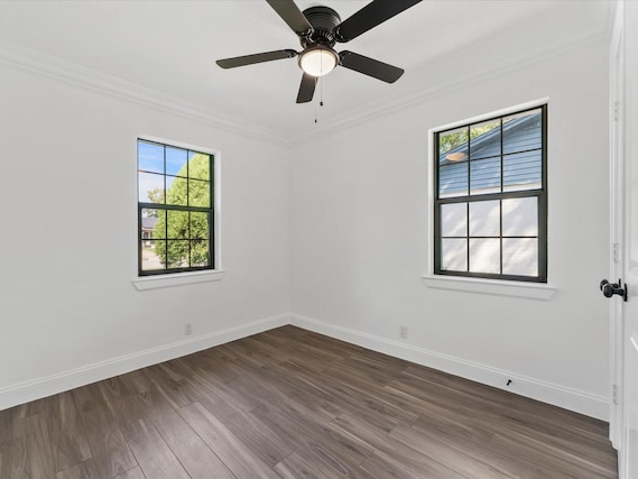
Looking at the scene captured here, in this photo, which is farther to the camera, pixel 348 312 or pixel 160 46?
pixel 348 312

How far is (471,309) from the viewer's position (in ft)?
8.79

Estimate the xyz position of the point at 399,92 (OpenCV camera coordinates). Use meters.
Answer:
(0.78, -1.43, 2.96)

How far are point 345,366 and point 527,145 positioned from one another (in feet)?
8.11

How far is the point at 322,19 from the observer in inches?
71.3

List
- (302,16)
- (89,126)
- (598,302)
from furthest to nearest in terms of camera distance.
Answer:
(89,126) > (598,302) > (302,16)

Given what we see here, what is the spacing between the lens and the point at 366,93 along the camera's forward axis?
3.01m

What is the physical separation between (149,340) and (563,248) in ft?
11.9

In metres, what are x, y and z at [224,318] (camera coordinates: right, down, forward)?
(-1.12, 0.93, 3.52)

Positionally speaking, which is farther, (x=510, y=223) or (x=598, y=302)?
(x=510, y=223)

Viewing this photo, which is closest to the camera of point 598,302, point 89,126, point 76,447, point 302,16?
point 302,16

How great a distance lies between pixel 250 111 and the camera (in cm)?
339

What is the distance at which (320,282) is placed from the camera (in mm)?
3884

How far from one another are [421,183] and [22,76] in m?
3.38

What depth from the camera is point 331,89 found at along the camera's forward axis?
9.57 ft

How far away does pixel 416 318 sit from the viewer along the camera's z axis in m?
3.00

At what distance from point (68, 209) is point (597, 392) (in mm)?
4171

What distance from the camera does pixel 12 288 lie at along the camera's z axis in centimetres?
216

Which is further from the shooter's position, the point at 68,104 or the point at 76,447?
the point at 68,104

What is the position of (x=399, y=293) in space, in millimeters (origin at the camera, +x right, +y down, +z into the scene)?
(819, 552, 3124)

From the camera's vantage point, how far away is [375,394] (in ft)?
7.90

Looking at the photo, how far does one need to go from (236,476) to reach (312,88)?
2.45 m

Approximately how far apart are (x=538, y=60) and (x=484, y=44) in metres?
0.44
